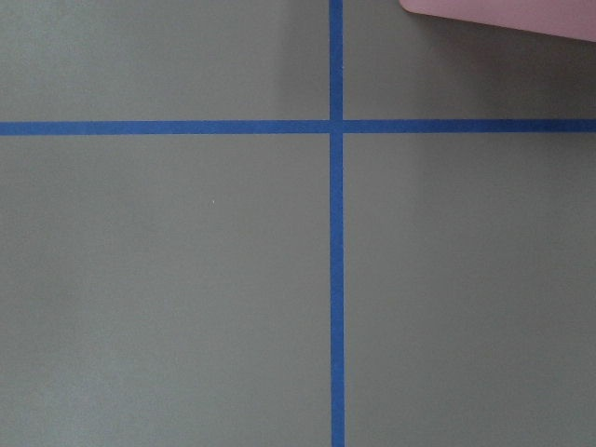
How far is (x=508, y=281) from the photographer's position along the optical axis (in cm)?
32.4

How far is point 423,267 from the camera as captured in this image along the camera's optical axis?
323 mm

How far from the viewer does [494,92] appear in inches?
12.59

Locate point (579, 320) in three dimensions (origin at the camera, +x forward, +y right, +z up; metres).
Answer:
(0.325, 0.212, -0.071)

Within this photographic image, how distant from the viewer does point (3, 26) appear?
31.7 cm

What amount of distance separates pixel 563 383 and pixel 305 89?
29.3 centimetres

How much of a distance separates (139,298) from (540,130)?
1.060 feet

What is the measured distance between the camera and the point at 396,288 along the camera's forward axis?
12.73 inches

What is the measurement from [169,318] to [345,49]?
23.8cm

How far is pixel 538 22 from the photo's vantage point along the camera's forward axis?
29.7 cm

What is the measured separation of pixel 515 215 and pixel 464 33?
0.139 m

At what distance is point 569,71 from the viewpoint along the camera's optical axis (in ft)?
1.048

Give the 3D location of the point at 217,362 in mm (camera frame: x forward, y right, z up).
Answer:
(324, -61, -102)

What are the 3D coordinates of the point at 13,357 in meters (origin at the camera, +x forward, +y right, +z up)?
(0.323, -0.214, -0.098)

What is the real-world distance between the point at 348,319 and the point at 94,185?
0.700 ft

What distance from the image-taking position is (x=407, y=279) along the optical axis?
323 millimetres

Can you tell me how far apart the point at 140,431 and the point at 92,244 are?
14.5cm

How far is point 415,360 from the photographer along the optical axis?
32.5cm
